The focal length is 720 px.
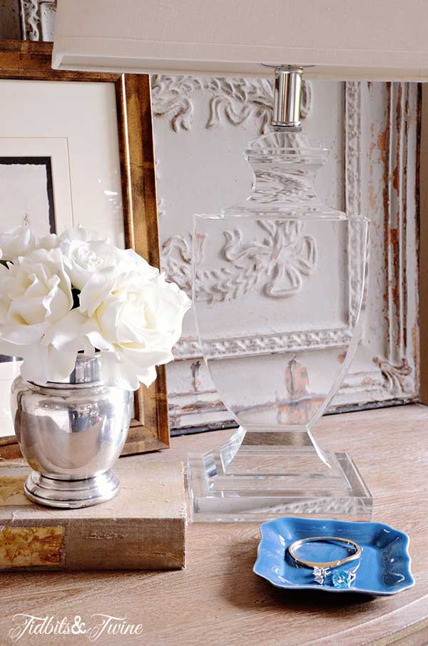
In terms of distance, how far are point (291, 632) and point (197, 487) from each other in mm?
259

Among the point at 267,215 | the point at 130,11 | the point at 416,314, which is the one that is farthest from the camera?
the point at 416,314

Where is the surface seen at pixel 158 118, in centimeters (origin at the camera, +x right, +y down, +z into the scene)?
(-8, -29, 101)

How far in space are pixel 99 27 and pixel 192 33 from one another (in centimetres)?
8

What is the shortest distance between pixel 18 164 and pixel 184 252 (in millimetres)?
279

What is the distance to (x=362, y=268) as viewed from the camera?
2.65 ft

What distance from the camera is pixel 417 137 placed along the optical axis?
117cm

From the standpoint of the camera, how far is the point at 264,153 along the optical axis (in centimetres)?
80

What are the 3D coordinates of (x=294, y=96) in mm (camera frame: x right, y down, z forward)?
(90, -254, 805)

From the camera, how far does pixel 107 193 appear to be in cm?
91

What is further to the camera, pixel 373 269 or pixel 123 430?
pixel 373 269

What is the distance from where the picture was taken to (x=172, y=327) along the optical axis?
0.69m

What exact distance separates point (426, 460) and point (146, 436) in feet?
1.21

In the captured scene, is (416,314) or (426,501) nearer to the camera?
(426,501)

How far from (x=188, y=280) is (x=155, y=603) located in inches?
21.0

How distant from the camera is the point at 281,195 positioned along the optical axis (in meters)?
0.81

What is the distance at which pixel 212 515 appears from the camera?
2.55 ft

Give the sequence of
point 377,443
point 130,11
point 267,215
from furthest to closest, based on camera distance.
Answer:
point 377,443, point 267,215, point 130,11

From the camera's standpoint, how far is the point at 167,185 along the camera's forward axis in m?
1.03

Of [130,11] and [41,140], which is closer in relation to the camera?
[130,11]

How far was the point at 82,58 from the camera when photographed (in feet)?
2.58

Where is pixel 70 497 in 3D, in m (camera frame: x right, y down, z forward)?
(-0.14, 0.17, 0.70)

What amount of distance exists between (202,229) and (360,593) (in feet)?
1.36
